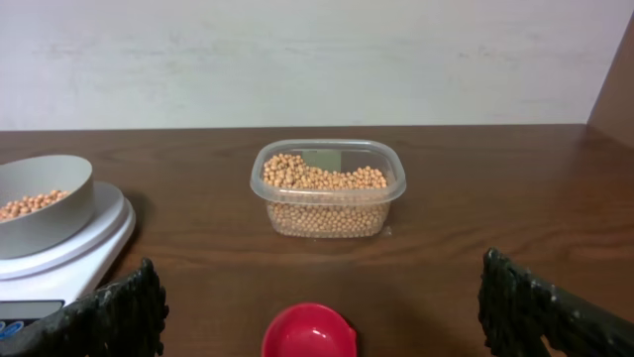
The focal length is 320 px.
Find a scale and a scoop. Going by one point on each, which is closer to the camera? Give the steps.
Scale: pixel (47, 278), depth ≈ 27.9 cm
Scoop: pixel (309, 331), depth ≈ 23.5 cm
Depths: 23.5 < 27.9
Closer to the camera: scoop
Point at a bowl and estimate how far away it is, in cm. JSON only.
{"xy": [38, 175], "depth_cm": 33.5}
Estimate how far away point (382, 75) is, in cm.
57.5
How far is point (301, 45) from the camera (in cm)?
54.4
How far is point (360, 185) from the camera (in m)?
0.37
